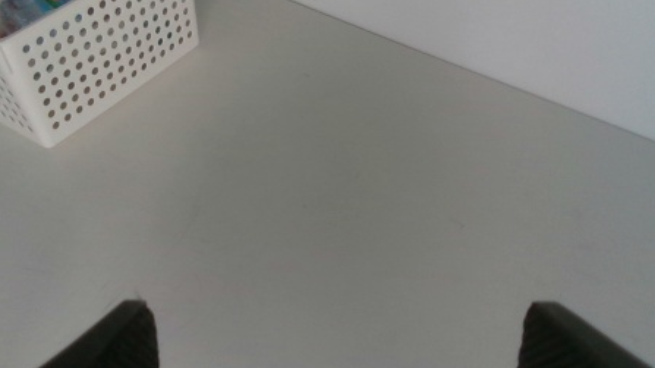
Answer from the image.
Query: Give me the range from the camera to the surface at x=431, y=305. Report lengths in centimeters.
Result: roughly 55.4 centimeters
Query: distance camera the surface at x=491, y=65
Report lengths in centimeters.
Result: roughly 75.1 centimeters
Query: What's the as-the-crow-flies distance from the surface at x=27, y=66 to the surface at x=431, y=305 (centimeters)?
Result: roughly 41.7 centimeters
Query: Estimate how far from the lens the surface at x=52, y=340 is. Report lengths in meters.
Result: roughly 0.536 meters
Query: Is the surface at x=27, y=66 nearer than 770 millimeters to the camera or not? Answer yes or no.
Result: yes
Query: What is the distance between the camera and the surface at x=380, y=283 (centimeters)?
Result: roughly 56.9 centimeters
